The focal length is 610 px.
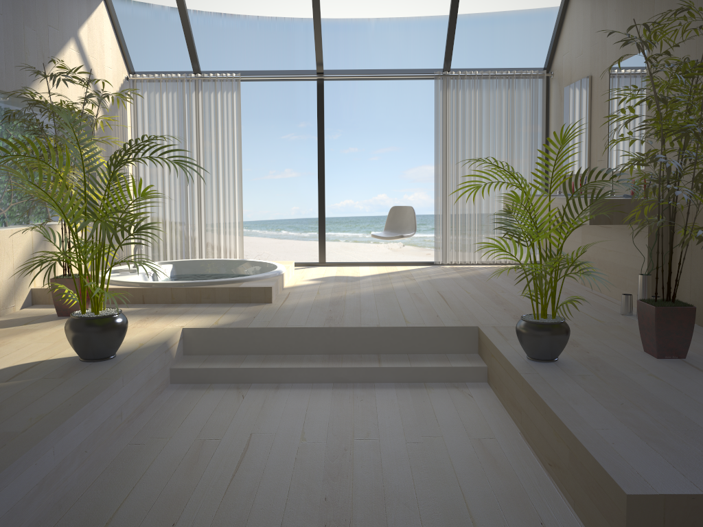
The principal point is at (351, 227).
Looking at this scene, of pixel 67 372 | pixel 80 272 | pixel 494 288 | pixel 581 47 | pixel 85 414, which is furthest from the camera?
pixel 581 47

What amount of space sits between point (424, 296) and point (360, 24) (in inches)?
526

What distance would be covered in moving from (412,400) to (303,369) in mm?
673

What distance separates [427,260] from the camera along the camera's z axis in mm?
16921

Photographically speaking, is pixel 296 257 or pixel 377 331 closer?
pixel 377 331

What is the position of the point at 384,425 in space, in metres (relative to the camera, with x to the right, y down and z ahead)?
(0.15, 0.94, 2.88)

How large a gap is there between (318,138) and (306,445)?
4.46 meters

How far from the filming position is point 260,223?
1670 centimetres

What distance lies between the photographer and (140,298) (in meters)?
4.58

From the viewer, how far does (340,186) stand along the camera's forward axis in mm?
16961

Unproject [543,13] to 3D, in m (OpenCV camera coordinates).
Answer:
(5.00, -5.58, 15.85)

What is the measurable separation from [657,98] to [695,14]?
1.31m

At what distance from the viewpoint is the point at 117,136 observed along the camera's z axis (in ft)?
20.6

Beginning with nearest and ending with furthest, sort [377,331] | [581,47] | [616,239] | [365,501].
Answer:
[365,501] → [377,331] → [616,239] → [581,47]

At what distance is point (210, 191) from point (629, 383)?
4.97 m

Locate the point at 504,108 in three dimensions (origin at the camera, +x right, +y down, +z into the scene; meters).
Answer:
(1.65, -1.28, 6.55)

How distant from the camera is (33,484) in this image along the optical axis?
2034 mm

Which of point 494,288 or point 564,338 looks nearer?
point 564,338

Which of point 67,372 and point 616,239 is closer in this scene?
point 67,372

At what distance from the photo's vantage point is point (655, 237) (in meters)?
4.11

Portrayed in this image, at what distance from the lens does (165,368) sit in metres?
3.44

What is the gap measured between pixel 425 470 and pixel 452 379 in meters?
1.13

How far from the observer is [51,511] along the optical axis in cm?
212
